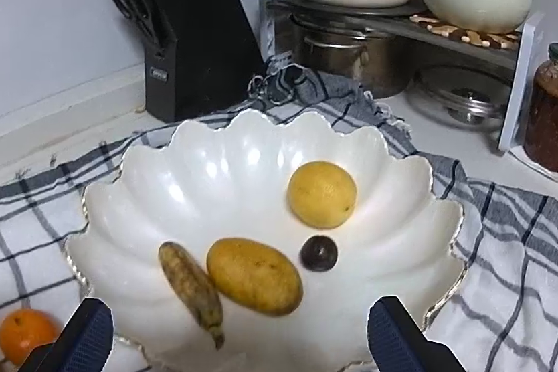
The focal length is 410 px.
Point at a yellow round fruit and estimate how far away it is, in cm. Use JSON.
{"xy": [321, 195], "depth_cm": 32.9}
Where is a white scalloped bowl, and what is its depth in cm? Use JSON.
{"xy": [227, 166], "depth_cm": 40.1}
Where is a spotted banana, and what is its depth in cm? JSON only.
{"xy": [192, 290], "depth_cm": 27.7}
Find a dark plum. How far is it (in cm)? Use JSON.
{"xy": [318, 251], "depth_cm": 30.8}
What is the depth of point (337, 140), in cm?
38.7
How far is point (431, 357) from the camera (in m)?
0.080
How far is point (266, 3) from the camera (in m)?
0.589
